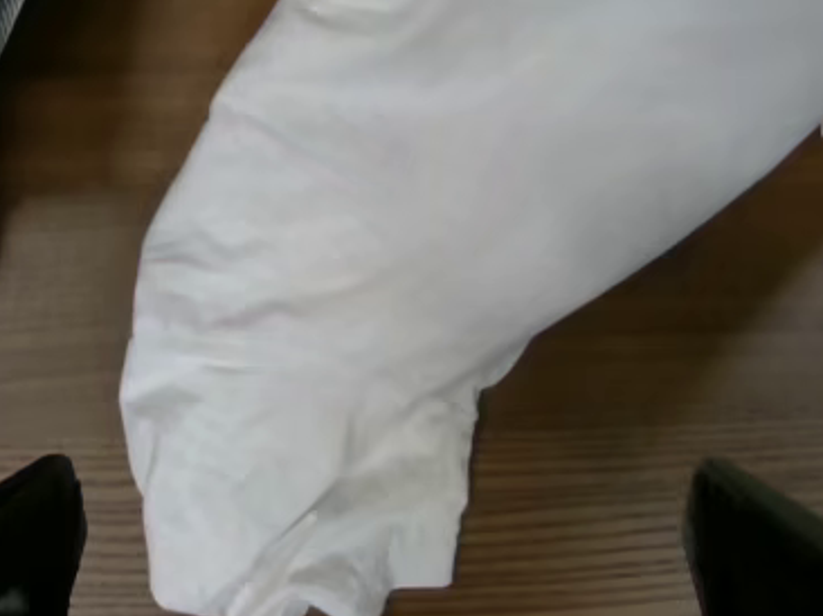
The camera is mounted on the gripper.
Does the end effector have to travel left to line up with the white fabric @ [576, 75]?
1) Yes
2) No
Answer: 2) No
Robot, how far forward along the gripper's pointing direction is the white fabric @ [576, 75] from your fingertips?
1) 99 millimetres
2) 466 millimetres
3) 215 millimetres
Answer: 3) 215 millimetres
